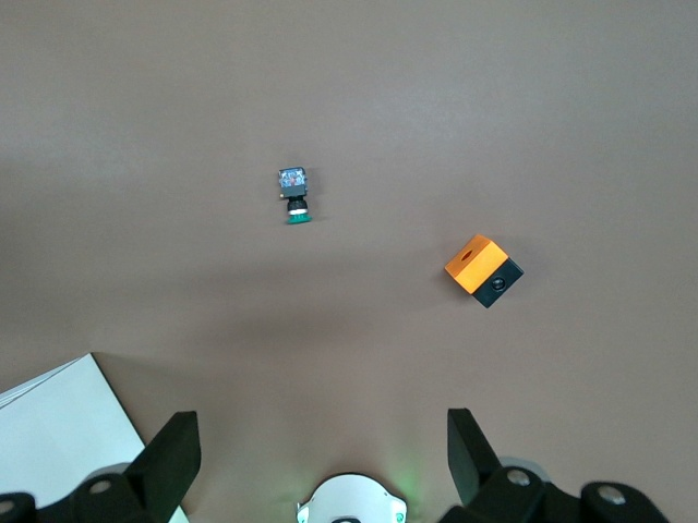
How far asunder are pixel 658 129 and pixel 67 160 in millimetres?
868

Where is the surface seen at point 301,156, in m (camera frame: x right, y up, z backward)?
(-0.073, 0.157, -0.619)

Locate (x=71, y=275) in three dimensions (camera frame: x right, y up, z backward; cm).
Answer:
(-44.4, -1.9, -66.3)

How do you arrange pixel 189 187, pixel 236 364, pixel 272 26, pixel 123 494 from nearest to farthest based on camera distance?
pixel 123 494 < pixel 272 26 < pixel 189 187 < pixel 236 364

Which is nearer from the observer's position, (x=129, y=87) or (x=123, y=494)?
(x=123, y=494)

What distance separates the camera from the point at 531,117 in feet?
1.969

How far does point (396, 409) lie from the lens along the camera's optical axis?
700 millimetres

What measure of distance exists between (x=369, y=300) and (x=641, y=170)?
445 millimetres

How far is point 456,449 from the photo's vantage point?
0.474 ft

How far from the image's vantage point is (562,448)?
0.708 m

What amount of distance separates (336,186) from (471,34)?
282 mm

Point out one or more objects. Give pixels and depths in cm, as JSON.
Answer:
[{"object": "orange block", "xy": [483, 270], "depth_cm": 57.0}, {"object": "green-capped button", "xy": [295, 198], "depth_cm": 61.3}]

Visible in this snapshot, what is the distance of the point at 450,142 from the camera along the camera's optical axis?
2.001ft

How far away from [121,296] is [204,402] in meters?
0.219

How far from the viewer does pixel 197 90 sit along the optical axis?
23.75 inches

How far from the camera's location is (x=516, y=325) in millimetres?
665

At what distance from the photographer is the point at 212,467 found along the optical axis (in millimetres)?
731

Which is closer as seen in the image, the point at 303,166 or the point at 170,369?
the point at 303,166
